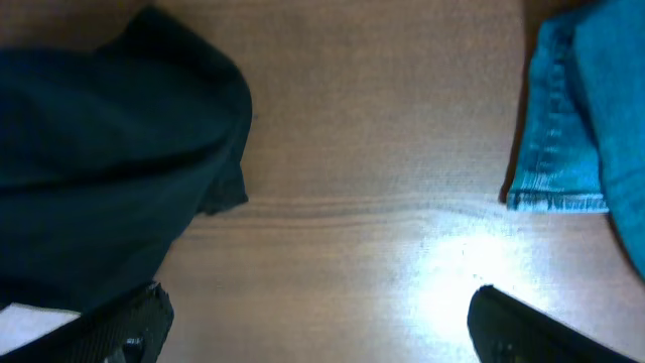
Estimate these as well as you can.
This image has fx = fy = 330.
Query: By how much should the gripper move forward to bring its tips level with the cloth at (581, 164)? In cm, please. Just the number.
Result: 16.2
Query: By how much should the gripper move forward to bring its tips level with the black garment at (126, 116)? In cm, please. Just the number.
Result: 11.1
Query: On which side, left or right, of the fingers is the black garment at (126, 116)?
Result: left
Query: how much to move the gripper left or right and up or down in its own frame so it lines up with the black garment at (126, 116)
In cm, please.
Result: 11.1 left, 2.8 up
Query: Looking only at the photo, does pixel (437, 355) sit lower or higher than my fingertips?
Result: lower
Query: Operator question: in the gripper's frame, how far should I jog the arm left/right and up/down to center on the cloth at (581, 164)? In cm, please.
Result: 20.1 right, 2.1 down
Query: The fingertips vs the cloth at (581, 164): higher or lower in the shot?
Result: lower
